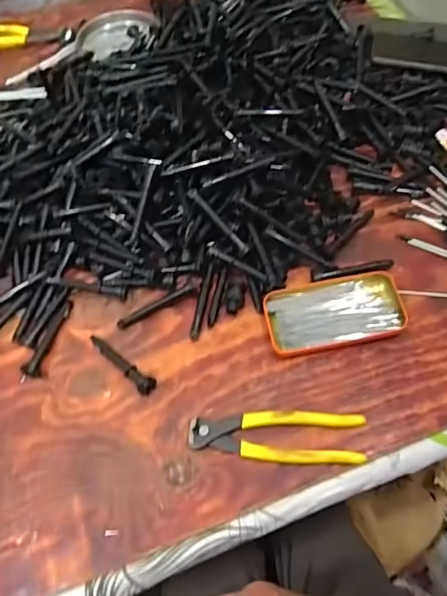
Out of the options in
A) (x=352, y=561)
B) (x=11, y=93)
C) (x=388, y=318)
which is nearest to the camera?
(x=388, y=318)

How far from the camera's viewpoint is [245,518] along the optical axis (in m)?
0.463

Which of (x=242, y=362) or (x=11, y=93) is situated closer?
(x=242, y=362)

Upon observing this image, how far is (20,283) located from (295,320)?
0.321 metres

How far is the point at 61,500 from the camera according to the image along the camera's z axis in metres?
0.479

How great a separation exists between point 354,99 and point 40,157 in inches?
16.73

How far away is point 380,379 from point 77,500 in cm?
31.8

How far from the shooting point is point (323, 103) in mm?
646

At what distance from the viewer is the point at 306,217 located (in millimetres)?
597

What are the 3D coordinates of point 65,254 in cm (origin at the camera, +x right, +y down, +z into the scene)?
(-17.9, -4.9, 59.8)

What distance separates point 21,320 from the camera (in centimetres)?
57.5

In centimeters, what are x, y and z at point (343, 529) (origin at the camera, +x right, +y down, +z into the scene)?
(16.3, 31.2, 66.0)

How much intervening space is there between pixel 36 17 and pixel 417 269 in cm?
78.1

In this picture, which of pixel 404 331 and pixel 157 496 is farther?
pixel 404 331

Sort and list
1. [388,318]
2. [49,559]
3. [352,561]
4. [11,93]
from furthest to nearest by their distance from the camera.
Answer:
[11,93], [352,561], [388,318], [49,559]

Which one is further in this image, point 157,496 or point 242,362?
point 242,362

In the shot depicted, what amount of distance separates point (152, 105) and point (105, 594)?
543 mm

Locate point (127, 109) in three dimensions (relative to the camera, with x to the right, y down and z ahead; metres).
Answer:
(-0.121, -0.243, 0.668)

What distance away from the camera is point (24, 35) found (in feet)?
2.792

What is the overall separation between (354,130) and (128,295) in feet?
1.186

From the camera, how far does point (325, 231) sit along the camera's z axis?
1.943 ft

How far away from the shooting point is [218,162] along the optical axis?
1.961 ft

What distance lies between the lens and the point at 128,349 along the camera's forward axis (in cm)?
54.6
